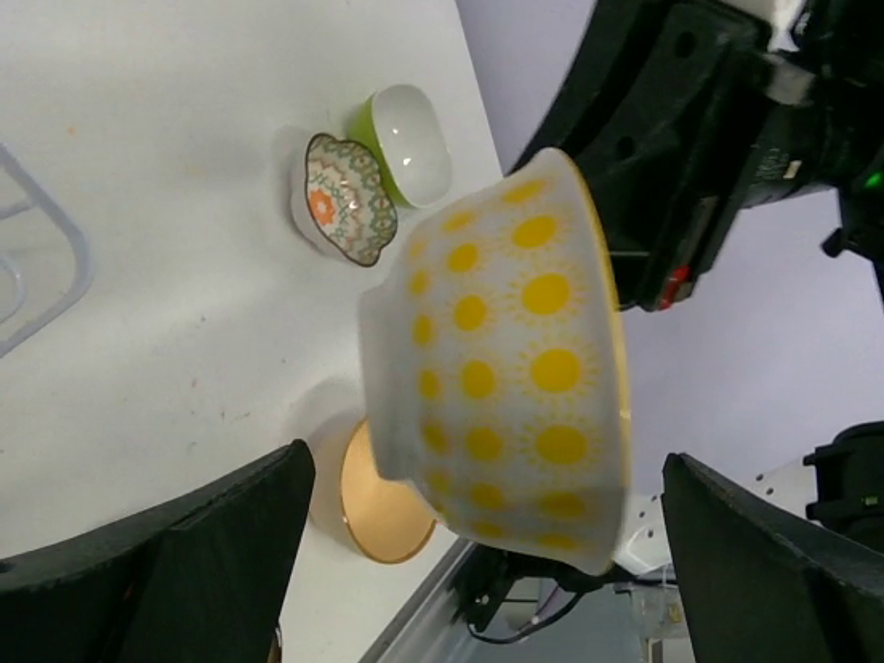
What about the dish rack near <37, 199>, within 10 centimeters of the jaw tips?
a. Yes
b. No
b.
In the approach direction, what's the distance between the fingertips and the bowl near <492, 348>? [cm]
0.8 centimeters
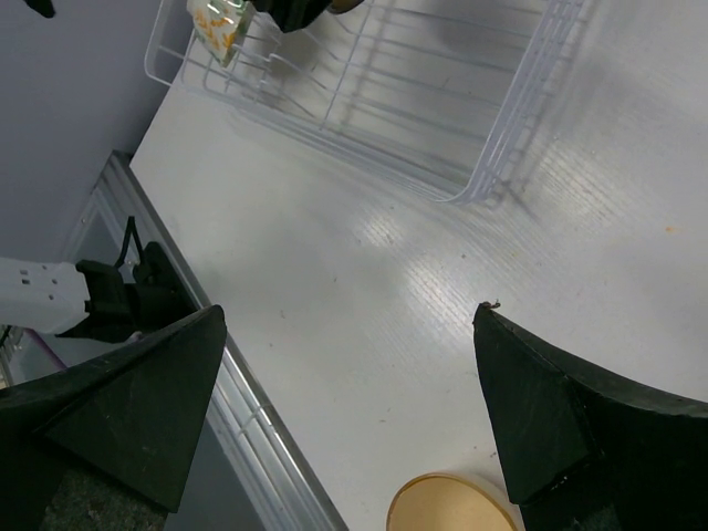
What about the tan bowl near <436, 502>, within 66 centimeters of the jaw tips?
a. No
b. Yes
b.
